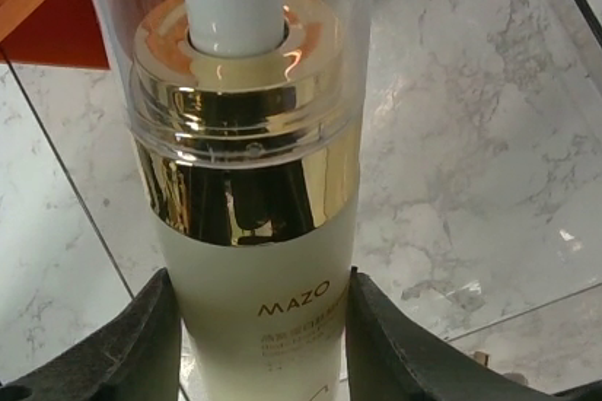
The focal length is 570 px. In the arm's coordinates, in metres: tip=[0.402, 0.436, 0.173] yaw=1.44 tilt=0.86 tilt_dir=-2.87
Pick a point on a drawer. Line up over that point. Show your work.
Drawer: at (496, 190)
Going straight down, the gripper lands at: (266, 285)
Offset right in the picture ≈ 0.047 m
Offset up in the picture ≈ 0.016 m
Picture right, in the arm's axes = (cos(yaw), sin(yaw)) = (cos(1.44), sin(1.44)) = (0.130, 0.991)
Picture up, in the arm's axes = (-sin(yaw), cos(yaw)) = (-0.991, 0.130)
Move = offset right × picture right + offset up × picture up = 0.047 × (0.130, 0.991) + 0.016 × (-0.991, 0.130) = (-0.010, 0.049) m
New position = tip + move = (0.402, 0.436) + (-0.010, 0.049) = (0.392, 0.485) m
Distance to move = √((-0.010)² + 0.049²) = 0.050 m
Lined up before the move (within 0.02 m)? 0.050 ≥ 0.02, so no
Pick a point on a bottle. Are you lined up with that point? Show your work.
Bottle: at (248, 220)
Going straight down, the gripper lands at: (266, 285)
Offset right in the picture ≈ 0.015 m, ignoring height (the point only appears left of the landing spot because of the viewpoint)
Offset up in the picture ≈ 0.022 m
Picture right, in the arm's axes = (cos(yaw), sin(yaw)) = (cos(1.44), sin(1.44)) = (0.130, 0.991)
Picture up, in the arm's axes = (-sin(yaw), cos(yaw)) = (-0.991, 0.130)
Move = offset right × picture right + offset up × picture up = 0.015 × (0.130, 0.991) + 0.022 × (-0.991, 0.130) = (-0.020, 0.018) m
New position = tip + move = (0.402, 0.436) + (-0.020, 0.018) = (0.382, 0.454) m
Distance to move = √((-0.020)² + 0.018²) = 0.027 m
Lined up (within 0.02 m)? 0.027 ≥ 0.02, so no
